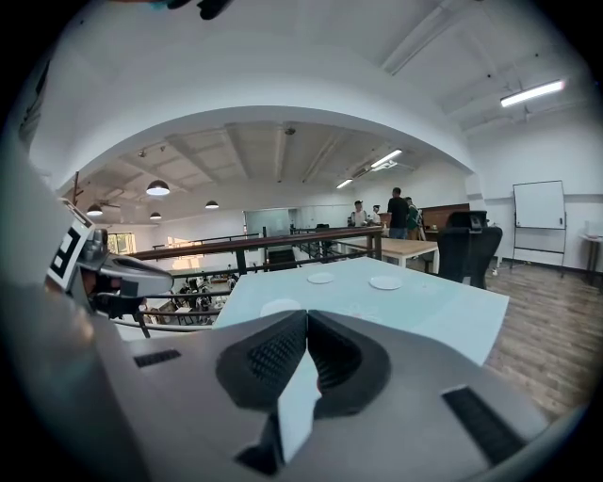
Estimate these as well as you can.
Which would the camera see as farther away: the spot at 428,256 or the spot at 397,243? Answer in a sentence.
Answer: Comparing how far the spot at 428,256 and the spot at 397,243 are from the camera, the farther is the spot at 397,243.
Which would the camera see as farther away: the spot at 423,195 or the spot at 369,130? Answer in a sentence.
Answer: Comparing how far the spot at 423,195 and the spot at 369,130 are from the camera, the farther is the spot at 423,195.
Which would the camera see as farther away: the spot at 302,253 or the spot at 290,154? Answer in a sentence.
Answer: Comparing how far the spot at 302,253 and the spot at 290,154 are from the camera, the farther is the spot at 302,253.
Distance from the spot at 397,243 to the spot at 243,290? Answer in a sentence.
Answer: The Euclidean distance from the spot at 243,290 to the spot at 397,243 measures 6.1 feet.
How far does the spot at 290,154 sit from the spot at 423,195? Answer in a sentence.
Answer: The distance separating the spot at 423,195 and the spot at 290,154 is roughly 14.7 feet.
Camera distance of the spot at 243,290? Answer in a sentence.
Answer: The range from the camera to the spot at 243,290 is 2.2 feet.
what is distance between the spot at 302,253 and the spot at 369,130
Answer in a sentence.
Answer: From the spot at 302,253 to the spot at 369,130 it is 14.2 feet.
